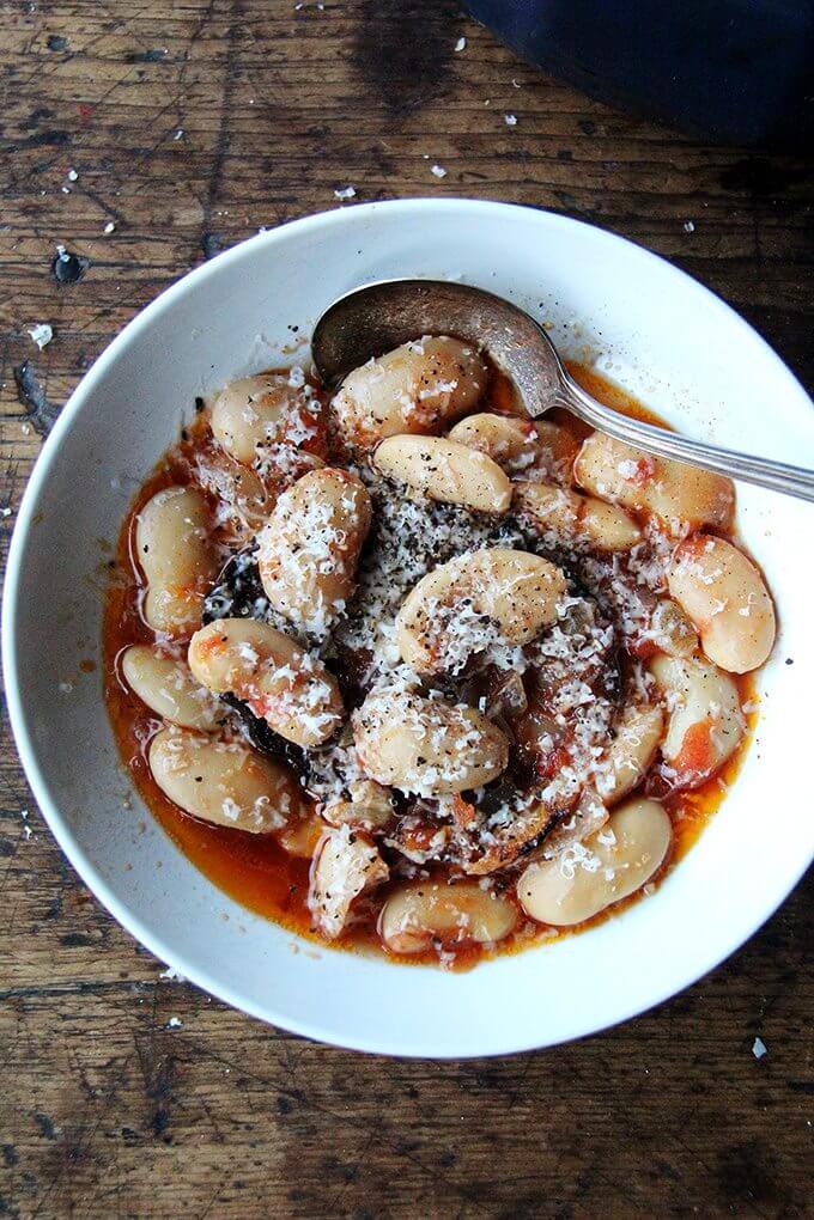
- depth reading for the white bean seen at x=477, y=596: 28.1 cm
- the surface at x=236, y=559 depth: 29.7 cm
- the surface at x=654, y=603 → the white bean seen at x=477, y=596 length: 3.9 cm
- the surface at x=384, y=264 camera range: 29.5 cm
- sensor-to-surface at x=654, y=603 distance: 29.6 cm
